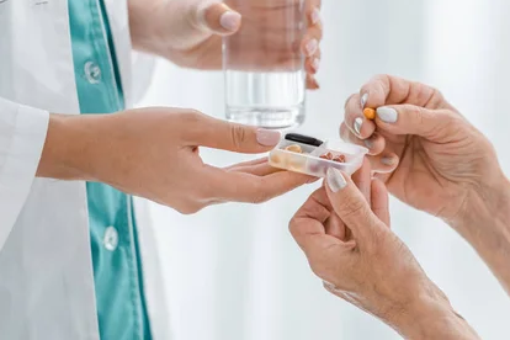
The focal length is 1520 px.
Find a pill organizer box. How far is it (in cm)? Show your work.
Location: (314, 155)
Edges: (270, 153), (364, 158)
Size in the image = √((364 − 270)² + (158 − 153)²) = 94 px
Physical size ≈ 5.9 cm
Distance from the camera = focal length × physical size / size in the image = 1520 × 5.9 / 94 = 95.4 cm
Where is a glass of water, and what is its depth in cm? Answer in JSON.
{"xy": [265, 20], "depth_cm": 106.0}
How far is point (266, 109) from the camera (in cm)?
109.0
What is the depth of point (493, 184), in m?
1.101
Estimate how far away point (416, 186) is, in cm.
112.3
